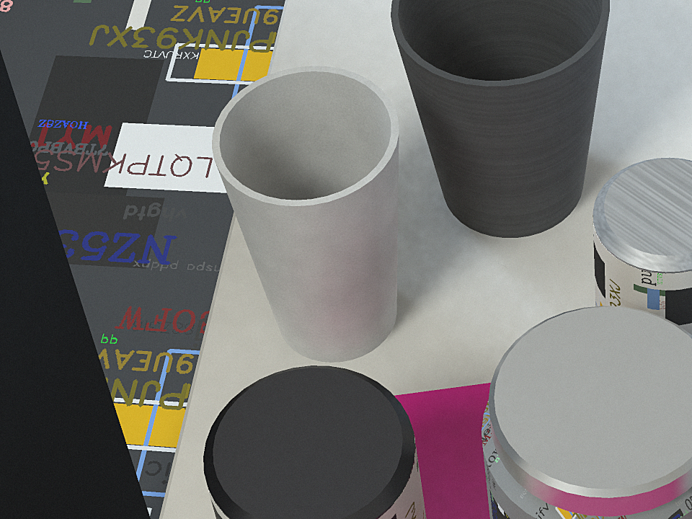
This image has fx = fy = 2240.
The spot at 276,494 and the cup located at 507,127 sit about 21 centimeters from each other.
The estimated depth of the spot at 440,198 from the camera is 98 centimeters.
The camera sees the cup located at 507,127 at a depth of 90 centimeters.
